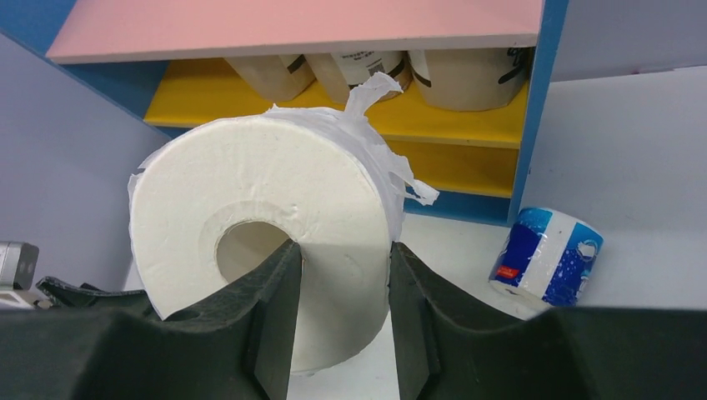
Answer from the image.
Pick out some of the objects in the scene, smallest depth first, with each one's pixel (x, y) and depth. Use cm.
1. beige cup: [487, 78]; 29.8 cm
2. beige cup: [338, 73]; 34.8 cm
3. colorful wooden shelf: [94, 31]; 37.7 cm
4. beige cup: [280, 77]; 39.4 cm
5. blue and white can: [547, 258]; 43.1 cm
6. colorful wooden shelf: [191, 93]; 49.6 cm

